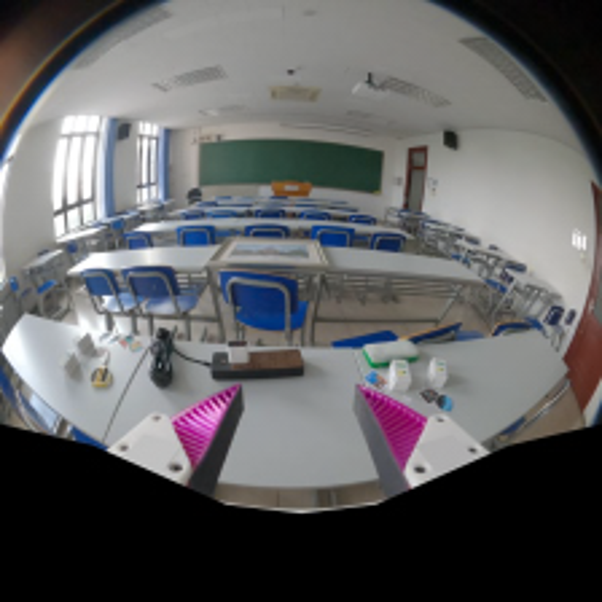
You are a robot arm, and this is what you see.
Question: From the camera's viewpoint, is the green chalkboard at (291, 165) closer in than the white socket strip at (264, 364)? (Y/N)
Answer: N

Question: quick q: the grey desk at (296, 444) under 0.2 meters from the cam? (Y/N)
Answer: N

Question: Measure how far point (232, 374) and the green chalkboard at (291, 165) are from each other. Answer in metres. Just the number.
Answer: 6.797

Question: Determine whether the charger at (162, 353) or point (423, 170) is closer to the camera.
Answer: charger at (162, 353)

